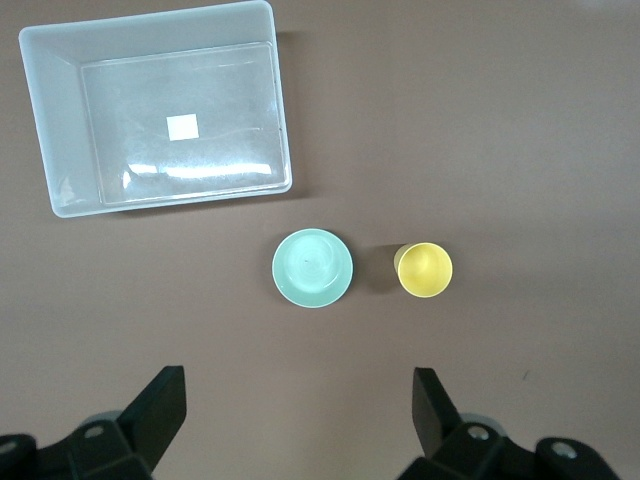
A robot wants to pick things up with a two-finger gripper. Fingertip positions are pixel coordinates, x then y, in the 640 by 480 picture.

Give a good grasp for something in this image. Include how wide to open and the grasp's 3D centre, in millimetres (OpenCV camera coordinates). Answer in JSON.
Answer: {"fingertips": [[328, 260], [328, 314]], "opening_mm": 86, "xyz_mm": [9, 67, 604]}

